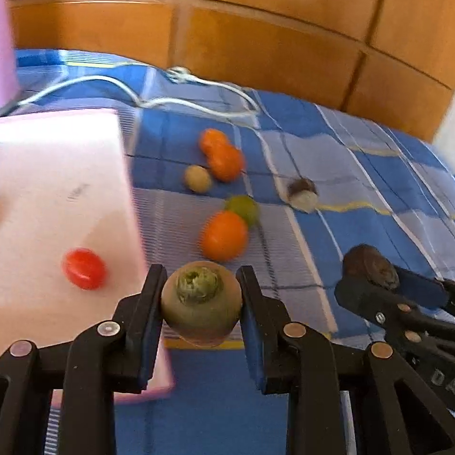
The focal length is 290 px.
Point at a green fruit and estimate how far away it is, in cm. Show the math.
Location: (240, 204)
Opposite edges: (229, 197), (259, 219)
Size in pixels = √((259 - 229)² + (219 - 197)²) = 37 px
Actual size ≈ 3.3 cm
Depth = focal length × actual size / size in pixels = 290 × 3.3 / 37 = 25.9 cm
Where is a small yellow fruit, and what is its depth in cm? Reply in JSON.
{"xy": [198, 179], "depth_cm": 28.5}
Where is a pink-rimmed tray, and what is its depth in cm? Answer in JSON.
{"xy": [25, 189], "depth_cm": 24.5}
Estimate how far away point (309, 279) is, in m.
0.230
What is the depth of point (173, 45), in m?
0.490
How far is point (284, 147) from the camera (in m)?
0.396
